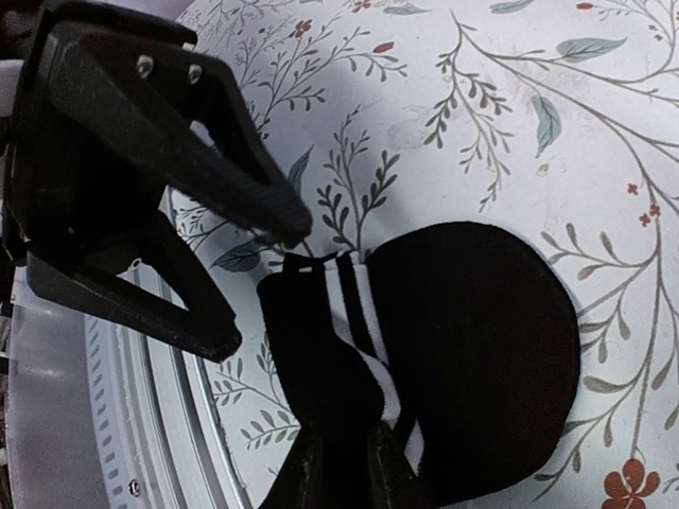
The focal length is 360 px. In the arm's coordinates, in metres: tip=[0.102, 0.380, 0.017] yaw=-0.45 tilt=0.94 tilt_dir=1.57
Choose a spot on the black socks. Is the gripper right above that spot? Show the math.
Black socks: pixel (479, 340)
Going straight down, the gripper lands at: (345, 436)
Error right in the image ≈ 0.038 m
Error up in the image ≈ 0.024 m
Image right, in the arm's axes = (cos(yaw), sin(yaw)) = (cos(-0.45), sin(-0.45)) = (0.900, -0.435)
Image up, in the arm's axes = (-sin(yaw), cos(yaw)) = (0.435, 0.900)
Move = error right * image right + error up * image up = 0.038 * (0.900, -0.435) + 0.024 * (0.435, 0.900) = (0.045, 0.005) m
New position = tip + move = (0.102, 0.380) + (0.045, 0.005) = (0.147, 0.385) m
Distance to move = sqrt(0.045^2 + 0.005^2) = 0.045 m
Lined up (within 0.02 m)? 0.045 >= 0.02, so no
